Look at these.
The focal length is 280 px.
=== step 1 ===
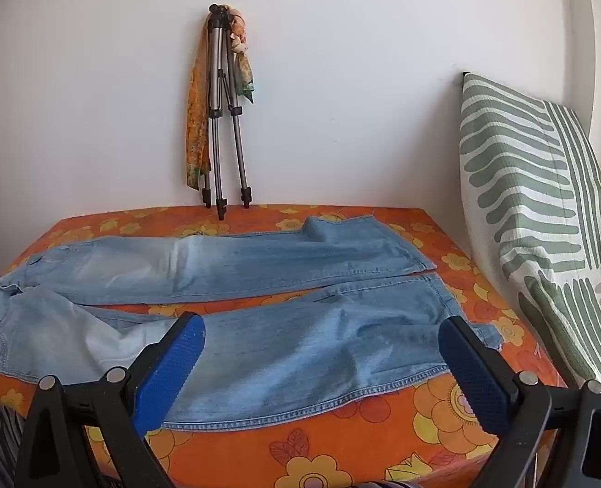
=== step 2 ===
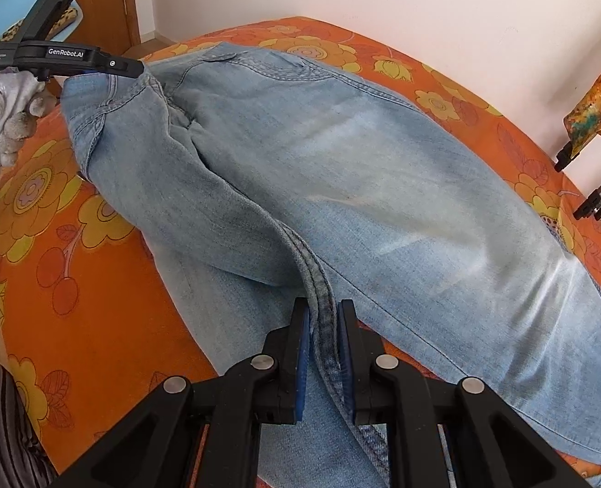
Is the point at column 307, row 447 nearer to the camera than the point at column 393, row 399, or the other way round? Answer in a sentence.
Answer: I'd say the point at column 393, row 399.
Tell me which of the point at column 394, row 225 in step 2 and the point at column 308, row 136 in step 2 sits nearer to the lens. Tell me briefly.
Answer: The point at column 394, row 225 in step 2.
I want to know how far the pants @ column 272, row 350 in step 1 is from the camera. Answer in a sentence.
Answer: The pants @ column 272, row 350 in step 1 sits about 0.34 metres away.
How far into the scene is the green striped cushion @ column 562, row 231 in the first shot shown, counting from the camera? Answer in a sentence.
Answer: The depth is 0.49 metres.
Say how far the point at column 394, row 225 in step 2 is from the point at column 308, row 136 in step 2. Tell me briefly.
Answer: Estimated: 0.11 metres.
